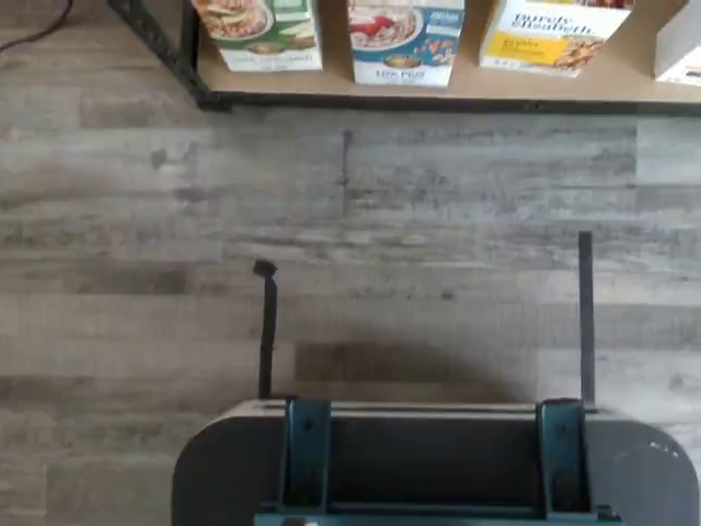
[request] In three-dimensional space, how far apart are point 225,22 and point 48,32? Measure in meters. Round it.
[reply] 0.42 meters.
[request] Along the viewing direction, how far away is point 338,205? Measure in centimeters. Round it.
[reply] 97 centimeters.
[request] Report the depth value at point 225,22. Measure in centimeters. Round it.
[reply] 76 centimeters.
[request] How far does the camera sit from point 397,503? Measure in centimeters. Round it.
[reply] 60 centimeters.
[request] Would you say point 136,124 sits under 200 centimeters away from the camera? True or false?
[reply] True.
